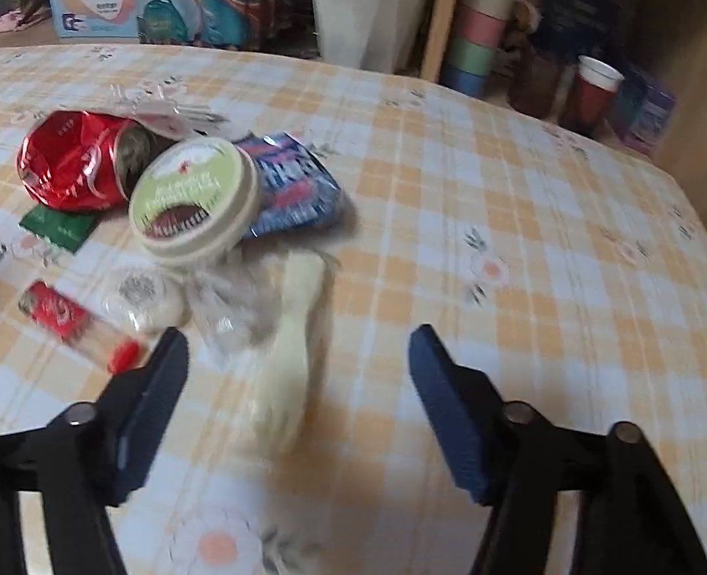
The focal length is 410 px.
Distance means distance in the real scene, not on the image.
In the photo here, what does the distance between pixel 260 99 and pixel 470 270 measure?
0.865 ft

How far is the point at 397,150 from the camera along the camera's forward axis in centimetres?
33.8

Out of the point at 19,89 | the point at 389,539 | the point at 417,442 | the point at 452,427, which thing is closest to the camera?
the point at 452,427

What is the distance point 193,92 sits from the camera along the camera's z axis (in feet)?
1.175

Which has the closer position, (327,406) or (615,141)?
(327,406)

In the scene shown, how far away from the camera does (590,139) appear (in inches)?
19.27

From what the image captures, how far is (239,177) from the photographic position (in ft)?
0.697

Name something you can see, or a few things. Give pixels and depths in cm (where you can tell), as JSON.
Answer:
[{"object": "crumpled clear wrapper", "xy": [234, 311]}, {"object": "blue wrapper", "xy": [296, 189], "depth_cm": 24.9}]

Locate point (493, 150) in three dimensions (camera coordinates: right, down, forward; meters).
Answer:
(0.143, -0.131, 0.372)

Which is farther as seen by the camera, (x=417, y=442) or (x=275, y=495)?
(x=417, y=442)

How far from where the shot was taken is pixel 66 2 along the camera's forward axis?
46.7 cm

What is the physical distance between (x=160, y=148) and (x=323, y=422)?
202mm

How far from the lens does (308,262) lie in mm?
234

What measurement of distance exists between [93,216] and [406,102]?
328 millimetres

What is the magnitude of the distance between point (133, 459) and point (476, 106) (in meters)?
0.481

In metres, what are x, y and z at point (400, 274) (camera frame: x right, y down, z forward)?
(0.029, -0.008, 0.254)

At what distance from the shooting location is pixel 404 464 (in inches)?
7.18

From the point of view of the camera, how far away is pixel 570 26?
1.786ft
